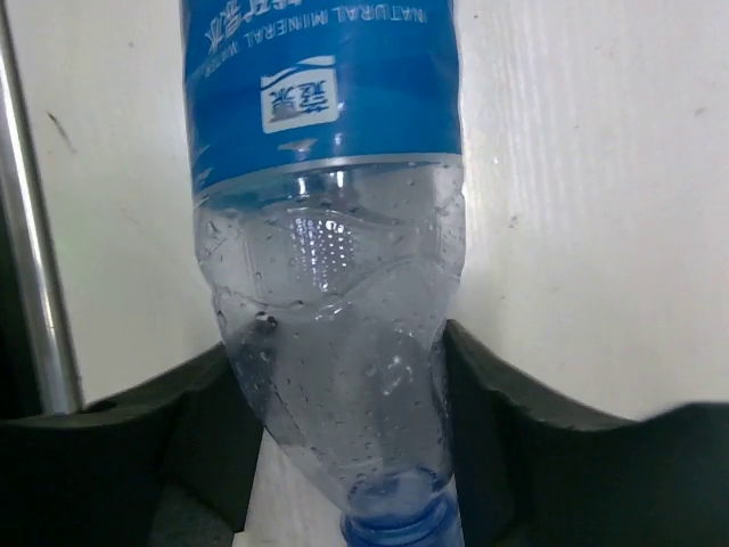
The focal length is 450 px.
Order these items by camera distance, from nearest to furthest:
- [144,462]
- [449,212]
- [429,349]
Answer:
[144,462] < [429,349] < [449,212]

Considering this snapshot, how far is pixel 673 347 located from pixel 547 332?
4.2 cm

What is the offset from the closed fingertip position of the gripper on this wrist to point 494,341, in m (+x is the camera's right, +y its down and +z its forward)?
(0.046, 0.005, 0.001)

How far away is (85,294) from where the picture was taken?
0.156 meters

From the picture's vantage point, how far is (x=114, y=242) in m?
0.154

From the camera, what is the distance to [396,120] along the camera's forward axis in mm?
93

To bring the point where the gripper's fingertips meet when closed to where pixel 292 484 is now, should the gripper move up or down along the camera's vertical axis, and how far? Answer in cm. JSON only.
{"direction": "down", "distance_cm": 5.6}

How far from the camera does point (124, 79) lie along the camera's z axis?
0.151 m

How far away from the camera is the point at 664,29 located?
0.142 meters

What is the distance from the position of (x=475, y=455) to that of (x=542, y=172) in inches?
3.75

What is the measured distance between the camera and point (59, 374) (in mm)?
158

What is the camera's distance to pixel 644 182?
145mm

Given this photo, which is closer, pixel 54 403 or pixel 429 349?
pixel 429 349

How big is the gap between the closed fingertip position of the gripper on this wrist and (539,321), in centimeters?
6.1

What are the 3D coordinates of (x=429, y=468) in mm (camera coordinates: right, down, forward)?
(15, 55, 123)

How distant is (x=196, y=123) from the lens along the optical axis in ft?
0.317

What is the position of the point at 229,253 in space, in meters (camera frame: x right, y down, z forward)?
(-0.031, -0.004, 0.097)

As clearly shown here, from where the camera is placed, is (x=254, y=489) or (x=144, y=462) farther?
(x=254, y=489)

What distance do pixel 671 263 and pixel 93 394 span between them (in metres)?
0.204

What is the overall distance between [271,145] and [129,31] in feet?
0.347

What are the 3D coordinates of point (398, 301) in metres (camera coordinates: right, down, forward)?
(0.005, 0.007, 0.103)

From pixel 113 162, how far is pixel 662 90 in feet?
0.606

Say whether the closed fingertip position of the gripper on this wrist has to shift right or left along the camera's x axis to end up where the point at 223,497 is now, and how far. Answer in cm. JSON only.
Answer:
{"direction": "left", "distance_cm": 2.6}

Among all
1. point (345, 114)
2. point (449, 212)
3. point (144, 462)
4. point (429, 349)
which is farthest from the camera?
point (449, 212)

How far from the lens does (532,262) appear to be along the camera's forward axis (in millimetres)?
148

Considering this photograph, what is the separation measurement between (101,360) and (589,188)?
0.178 metres

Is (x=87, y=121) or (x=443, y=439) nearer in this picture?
(x=443, y=439)
